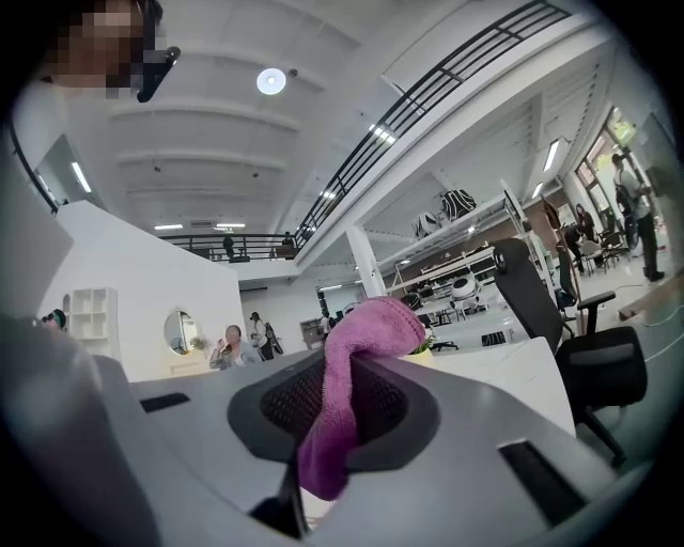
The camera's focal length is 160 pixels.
Seen from the camera, pixel 304,298 lies at a depth of 5.56m.
In the real scene, pixel 461,151 and pixel 216,290 are separated by 3.99m, point to point.
Measured point to point, pixel 313,215 and pixel 304,298 are 2.94m apart.
